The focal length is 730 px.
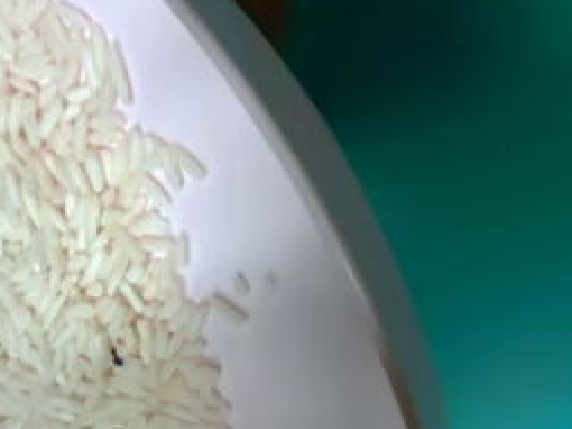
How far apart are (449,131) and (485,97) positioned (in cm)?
1.6

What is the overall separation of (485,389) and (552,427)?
2.8cm

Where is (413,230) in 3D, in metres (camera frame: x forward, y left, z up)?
(0.243, -0.043, -0.005)

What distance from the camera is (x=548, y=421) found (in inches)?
9.50

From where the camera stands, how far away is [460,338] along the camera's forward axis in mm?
248

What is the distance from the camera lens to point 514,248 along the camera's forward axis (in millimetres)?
227

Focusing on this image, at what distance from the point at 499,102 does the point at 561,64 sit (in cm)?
2.2

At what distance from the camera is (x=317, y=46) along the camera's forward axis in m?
0.239

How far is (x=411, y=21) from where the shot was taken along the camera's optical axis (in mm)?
222

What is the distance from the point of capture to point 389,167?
0.240m

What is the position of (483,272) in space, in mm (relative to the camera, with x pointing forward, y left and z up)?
(236, -65, -19)

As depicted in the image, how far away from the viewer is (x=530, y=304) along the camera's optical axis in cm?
23.1

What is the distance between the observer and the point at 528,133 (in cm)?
21.4

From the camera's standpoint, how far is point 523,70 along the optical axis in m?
0.209

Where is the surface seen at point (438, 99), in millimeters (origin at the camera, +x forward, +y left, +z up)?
(225, -47, 36)

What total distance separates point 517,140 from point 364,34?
57 mm
